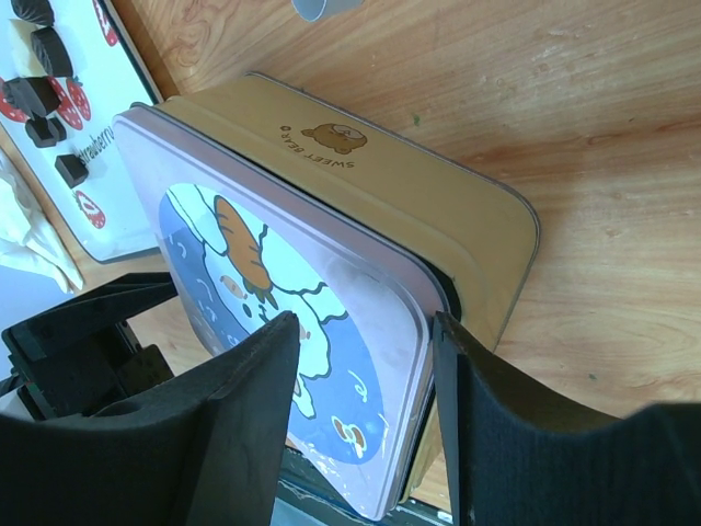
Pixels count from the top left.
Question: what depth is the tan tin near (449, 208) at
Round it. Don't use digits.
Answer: seven inches

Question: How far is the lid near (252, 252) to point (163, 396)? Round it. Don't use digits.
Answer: five inches

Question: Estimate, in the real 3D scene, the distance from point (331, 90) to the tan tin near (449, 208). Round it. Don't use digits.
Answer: four inches

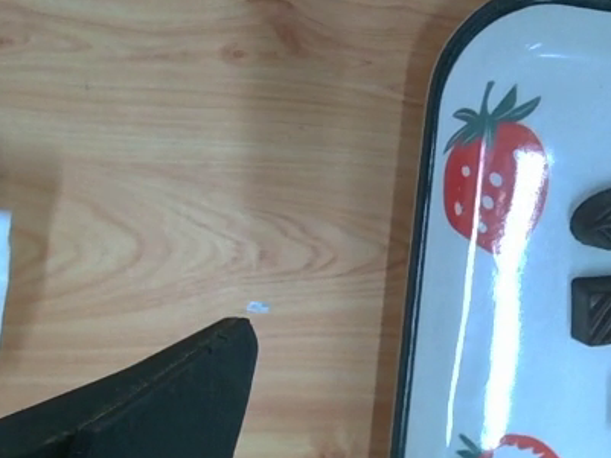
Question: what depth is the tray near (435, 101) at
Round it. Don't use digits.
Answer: nine inches

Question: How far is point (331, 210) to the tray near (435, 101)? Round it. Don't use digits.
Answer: two inches

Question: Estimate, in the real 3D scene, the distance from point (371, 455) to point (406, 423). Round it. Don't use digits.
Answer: one inch

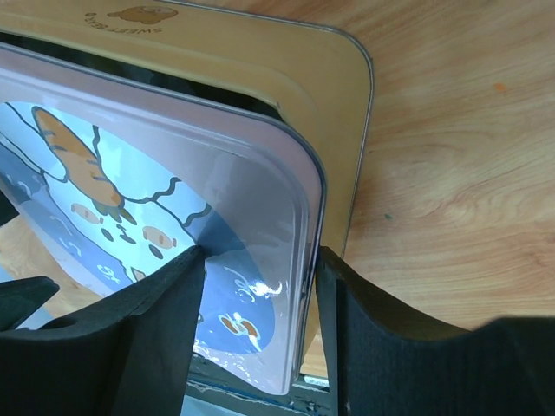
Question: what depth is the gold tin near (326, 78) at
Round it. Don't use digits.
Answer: five inches

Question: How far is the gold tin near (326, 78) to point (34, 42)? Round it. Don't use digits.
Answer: four inches

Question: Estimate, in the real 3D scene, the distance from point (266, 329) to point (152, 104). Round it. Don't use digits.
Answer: four inches

